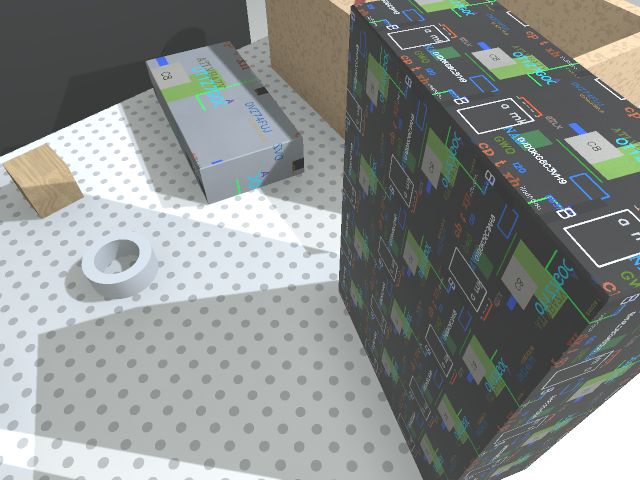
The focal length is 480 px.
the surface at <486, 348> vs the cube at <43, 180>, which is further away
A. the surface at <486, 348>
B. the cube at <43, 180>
B
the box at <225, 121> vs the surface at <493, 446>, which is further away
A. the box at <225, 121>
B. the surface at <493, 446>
A
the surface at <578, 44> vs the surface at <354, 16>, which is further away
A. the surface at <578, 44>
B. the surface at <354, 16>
A
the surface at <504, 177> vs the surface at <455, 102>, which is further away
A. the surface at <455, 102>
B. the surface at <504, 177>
A
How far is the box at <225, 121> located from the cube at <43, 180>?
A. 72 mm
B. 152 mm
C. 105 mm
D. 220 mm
B
